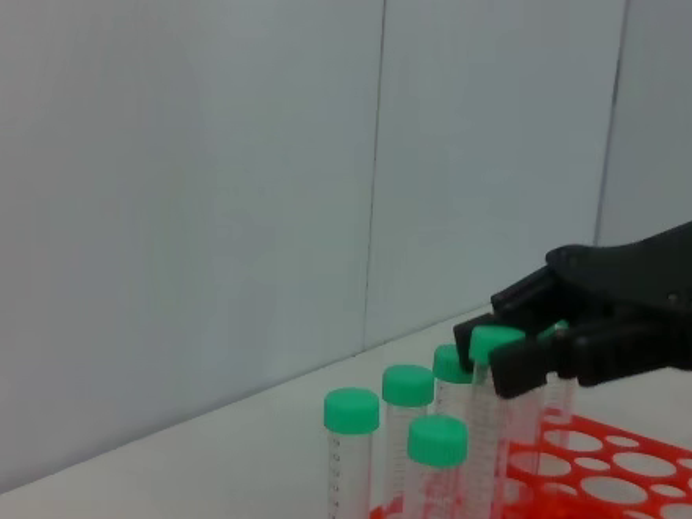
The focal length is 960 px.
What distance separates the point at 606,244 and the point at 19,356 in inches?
25.83

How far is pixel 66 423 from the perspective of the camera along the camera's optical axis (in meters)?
0.529

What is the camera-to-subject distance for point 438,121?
29.10 inches

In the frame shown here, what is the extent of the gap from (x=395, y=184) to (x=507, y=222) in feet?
0.573

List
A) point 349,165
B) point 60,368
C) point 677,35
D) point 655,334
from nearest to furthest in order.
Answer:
point 655,334, point 60,368, point 349,165, point 677,35

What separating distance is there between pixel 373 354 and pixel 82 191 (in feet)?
0.954

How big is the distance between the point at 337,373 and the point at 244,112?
8.11 inches

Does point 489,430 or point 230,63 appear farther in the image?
point 230,63

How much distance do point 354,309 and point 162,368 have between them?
0.180 meters

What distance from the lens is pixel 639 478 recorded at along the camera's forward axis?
441mm

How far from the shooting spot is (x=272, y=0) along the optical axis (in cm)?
58.2

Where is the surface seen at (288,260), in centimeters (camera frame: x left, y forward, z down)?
(3.8, 64.0, 0.1)

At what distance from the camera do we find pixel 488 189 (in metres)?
0.814

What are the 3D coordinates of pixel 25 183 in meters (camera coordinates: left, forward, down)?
(0.161, 0.478, -0.038)

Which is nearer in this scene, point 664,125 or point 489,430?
point 489,430

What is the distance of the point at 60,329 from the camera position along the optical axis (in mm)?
512

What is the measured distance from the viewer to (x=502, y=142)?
81.6cm

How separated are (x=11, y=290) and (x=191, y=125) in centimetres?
14.1

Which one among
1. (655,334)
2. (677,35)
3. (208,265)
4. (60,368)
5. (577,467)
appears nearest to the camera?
(655,334)

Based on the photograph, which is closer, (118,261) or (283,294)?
(118,261)

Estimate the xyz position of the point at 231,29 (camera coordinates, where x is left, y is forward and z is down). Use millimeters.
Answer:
(67, 561, -135)

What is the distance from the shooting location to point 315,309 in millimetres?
673

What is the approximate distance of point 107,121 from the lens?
1.667 ft
